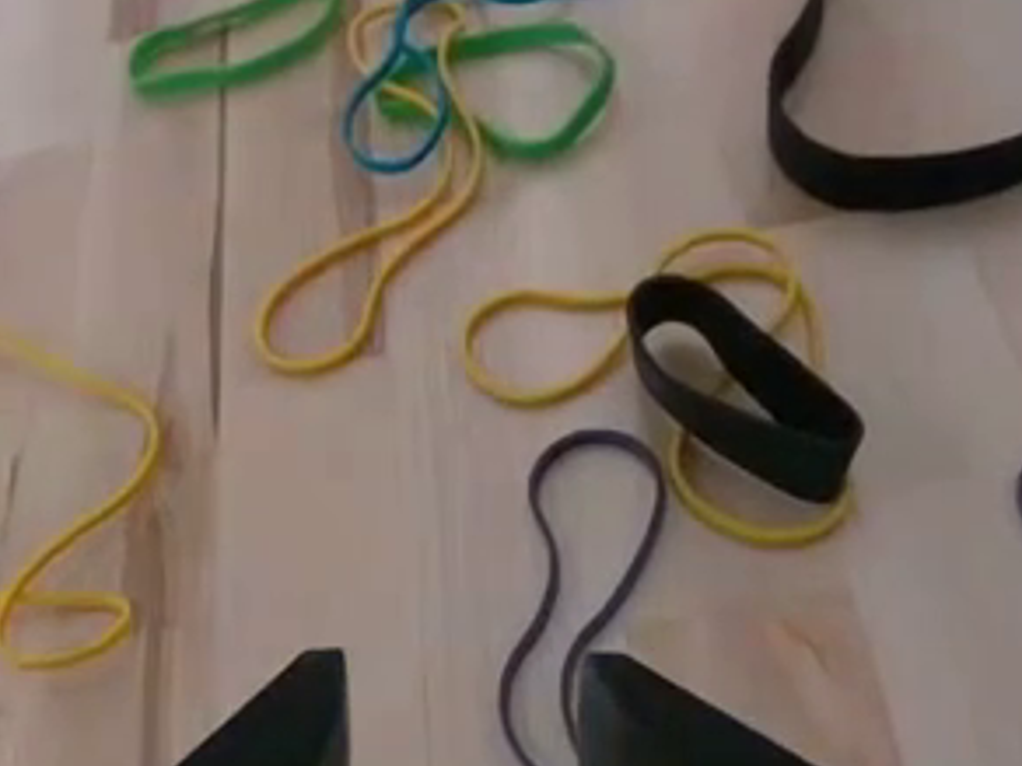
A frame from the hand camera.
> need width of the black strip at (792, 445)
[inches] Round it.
1 in
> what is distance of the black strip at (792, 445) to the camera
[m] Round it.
0.22 m
